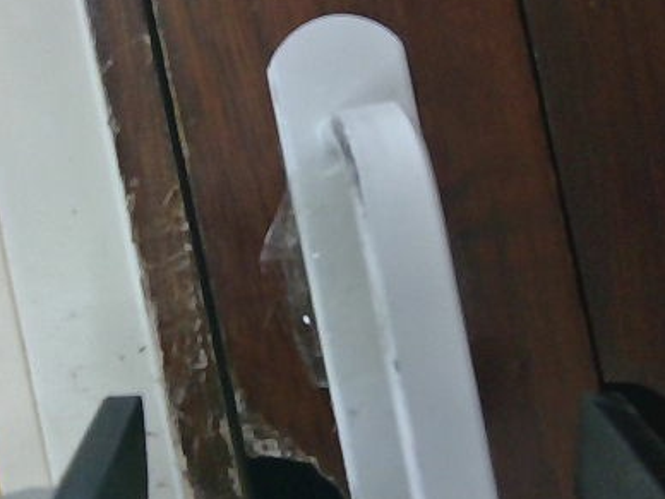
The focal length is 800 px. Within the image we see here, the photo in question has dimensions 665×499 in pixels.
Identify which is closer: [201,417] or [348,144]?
[348,144]

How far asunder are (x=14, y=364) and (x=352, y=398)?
7.3 cm

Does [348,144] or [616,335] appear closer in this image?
[348,144]

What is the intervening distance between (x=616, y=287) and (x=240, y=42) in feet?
0.322

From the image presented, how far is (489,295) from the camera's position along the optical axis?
17.8cm

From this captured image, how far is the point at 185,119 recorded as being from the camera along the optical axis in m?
0.169

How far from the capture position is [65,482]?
112mm

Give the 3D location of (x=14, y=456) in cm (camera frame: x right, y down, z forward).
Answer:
(-6.9, 4.5, 17.4)

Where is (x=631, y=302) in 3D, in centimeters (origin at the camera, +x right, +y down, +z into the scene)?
(6.6, 1.2, 18.1)

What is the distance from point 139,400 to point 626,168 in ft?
0.376

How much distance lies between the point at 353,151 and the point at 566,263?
0.213ft

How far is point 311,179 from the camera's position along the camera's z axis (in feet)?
0.544

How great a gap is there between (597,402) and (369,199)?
0.052m

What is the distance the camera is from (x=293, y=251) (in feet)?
0.563

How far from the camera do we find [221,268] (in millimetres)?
171

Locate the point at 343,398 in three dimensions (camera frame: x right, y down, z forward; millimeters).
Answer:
(2, 31, 169)

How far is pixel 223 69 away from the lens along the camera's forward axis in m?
0.169

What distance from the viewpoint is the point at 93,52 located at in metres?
0.169

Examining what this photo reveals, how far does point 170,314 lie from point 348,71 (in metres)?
0.064

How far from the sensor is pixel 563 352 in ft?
0.590
